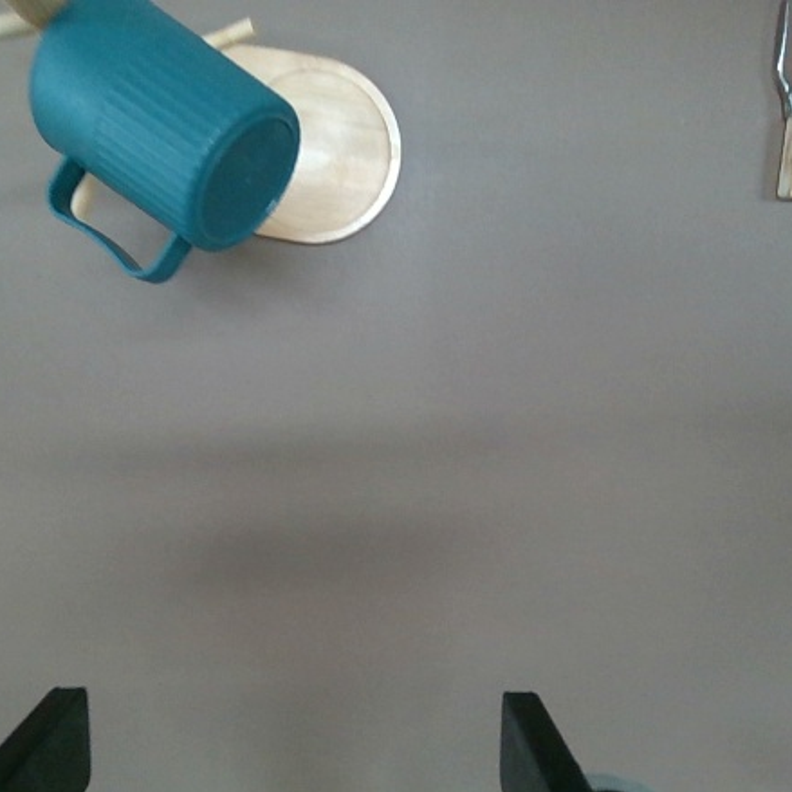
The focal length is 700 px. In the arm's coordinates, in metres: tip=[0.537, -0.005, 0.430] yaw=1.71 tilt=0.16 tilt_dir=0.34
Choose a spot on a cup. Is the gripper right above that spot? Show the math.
Cup: at (157, 127)
Spot straight below the gripper: (313, 390)
Gap right in the picture ~ -0.056 m
Gap up in the picture ~ 0.156 m
Picture right, in the arm's axes = (cos(yaw), sin(yaw)) = (cos(1.71), sin(1.71)) = (-0.139, 0.990)
Picture up, in the arm's axes = (-sin(yaw), cos(yaw)) = (-0.990, -0.139)
Move = gap right * picture right + gap up * picture up = -0.056 * (-0.139, 0.990) + 0.156 * (-0.990, -0.139) = (-0.147, -0.077) m
Target = tip + move = (0.537, -0.005) + (-0.147, -0.077) = (0.390, -0.082) m
Length of the move = sqrt((-0.147)**2 + (-0.077)**2) = 0.166 m
Lined up (within 0.02 m)? 0.166 >= 0.02, so no
